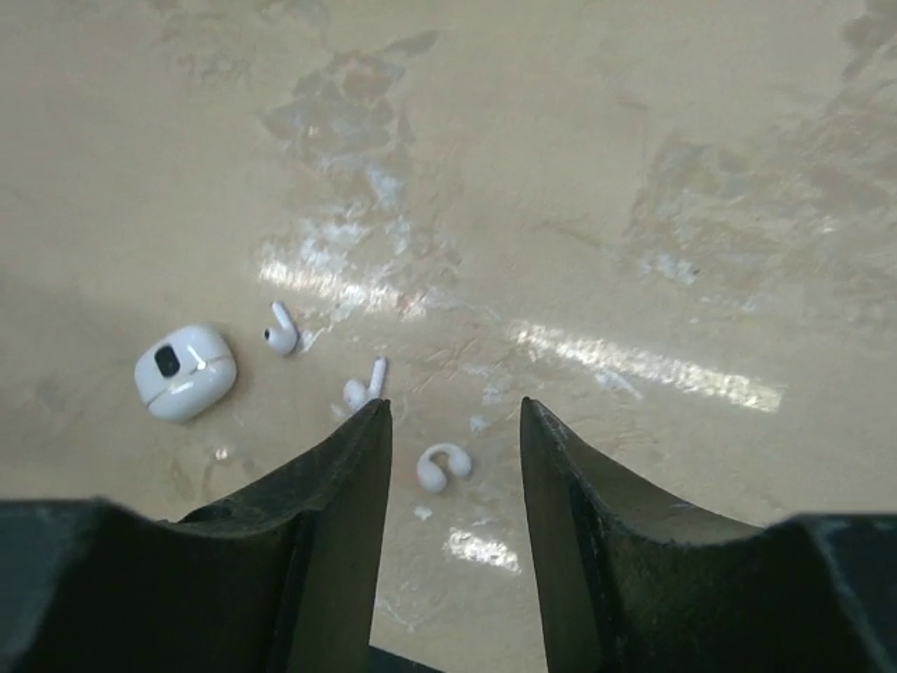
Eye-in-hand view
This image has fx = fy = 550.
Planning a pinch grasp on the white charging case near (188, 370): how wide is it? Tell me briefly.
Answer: It's about 5.3 cm across.
